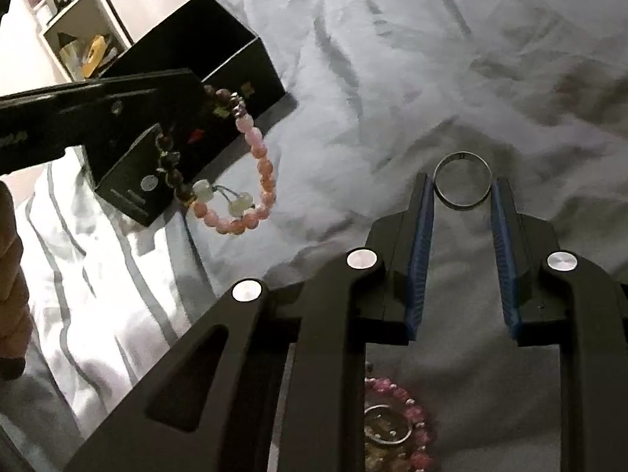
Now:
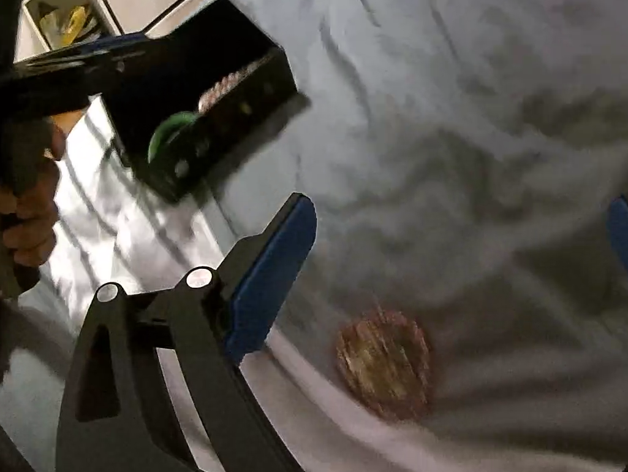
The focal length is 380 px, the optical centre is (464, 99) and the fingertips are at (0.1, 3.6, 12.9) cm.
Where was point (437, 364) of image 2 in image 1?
[437, 447]
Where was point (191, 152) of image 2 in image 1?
[158, 165]
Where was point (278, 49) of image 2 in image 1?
[255, 40]
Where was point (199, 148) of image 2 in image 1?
[167, 160]
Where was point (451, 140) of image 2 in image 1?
[463, 137]
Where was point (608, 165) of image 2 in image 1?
out of view
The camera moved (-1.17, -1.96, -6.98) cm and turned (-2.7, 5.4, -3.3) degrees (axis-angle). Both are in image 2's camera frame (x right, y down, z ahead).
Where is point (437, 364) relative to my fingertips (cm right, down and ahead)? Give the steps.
Same point in image 1: (437, 447)
Lens distortion: too large to triangulate
Depth by eye ~ 17.2 cm
Right of the camera ~ -1.4 cm
Down from the camera ~ 14.6 cm
From the fingertips = (right, down, depth) - fingertips = (-1.4, 14.6, 17.2) - (0.1, 3.6, 12.9) = (-1.5, 11.0, 4.3) cm
Would closing now pinch that exact spot? no
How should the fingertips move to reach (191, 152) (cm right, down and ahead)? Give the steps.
Same point in image 1: (158, 165)
Lens distortion: too large to triangulate
Depth by eye ~ 25.5 cm
Right of the camera ~ -22.8 cm
Down from the camera ~ 4.4 cm
From the fingertips = (right, down, depth) - fingertips = (-22.8, 4.4, 25.5) - (0.1, 3.6, 12.9) = (-22.9, 0.8, 12.6) cm
Would closing now pinch that exact spot? no
